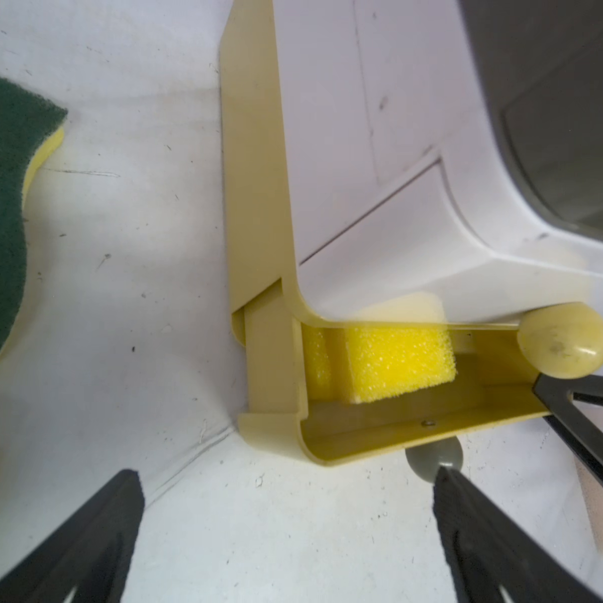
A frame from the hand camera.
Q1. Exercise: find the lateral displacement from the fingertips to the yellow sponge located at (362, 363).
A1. right: 3.0 cm

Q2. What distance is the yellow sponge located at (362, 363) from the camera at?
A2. ~14.8 cm

